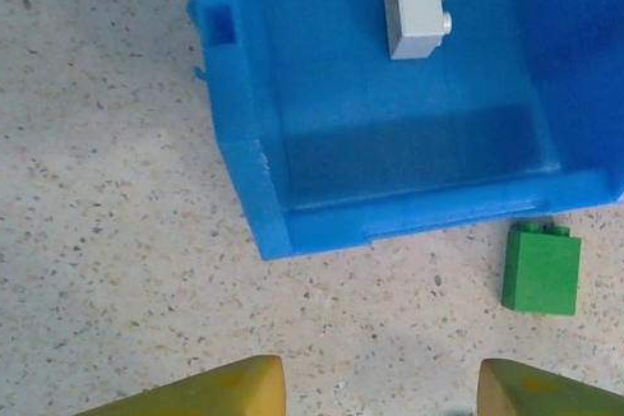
<question>If the white brick at [415, 12] and the green brick at [540, 267] were accidentally swapped, on which side of the green brick at [540, 267] would the white brick at [415, 12] then be, left or right?</question>
<answer>Right</answer>
<question>If the green brick at [540, 267] slides left in the image, does the sideways gap between it and the white brick at [415, 12] get smaller?</question>
<answer>Yes</answer>
